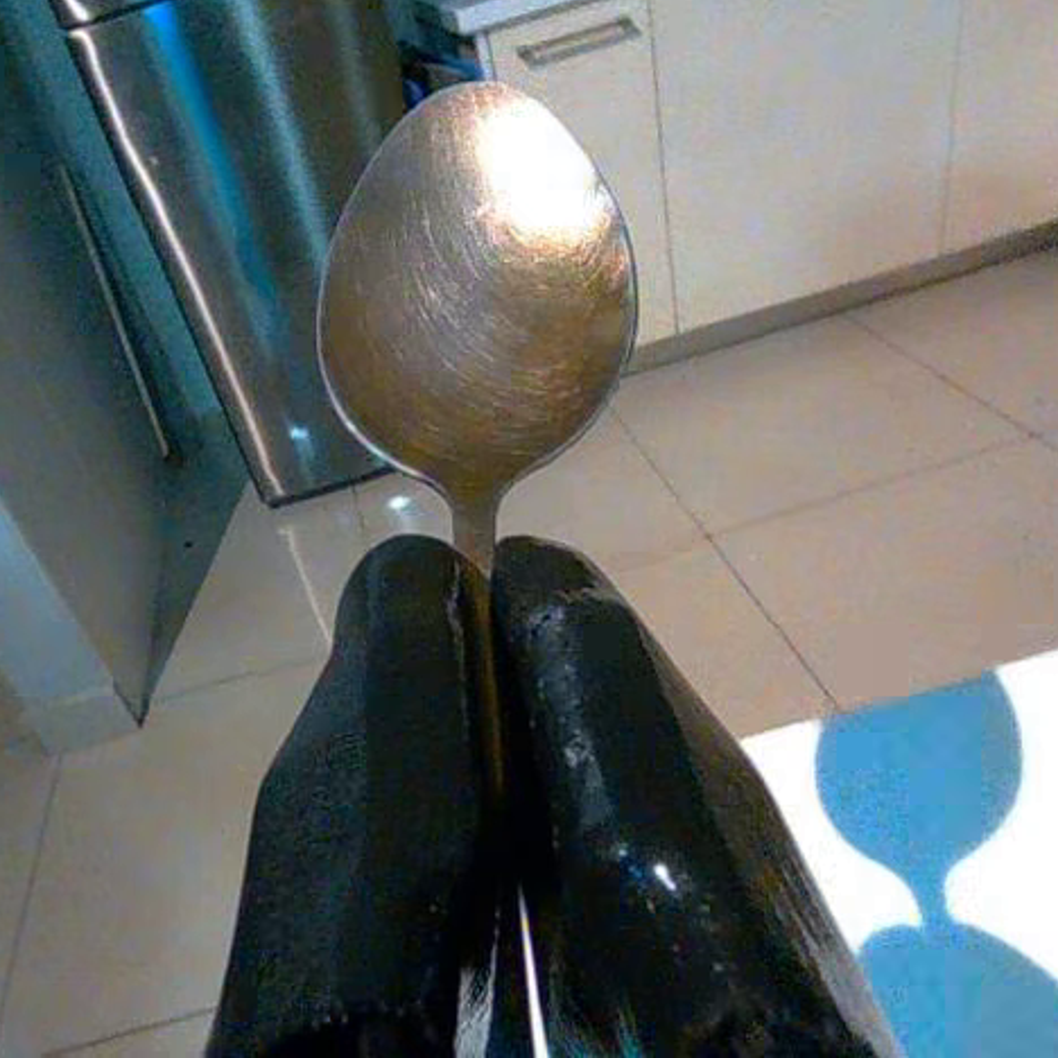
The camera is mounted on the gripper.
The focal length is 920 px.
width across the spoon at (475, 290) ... 0.045 m
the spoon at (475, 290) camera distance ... 0.122 m
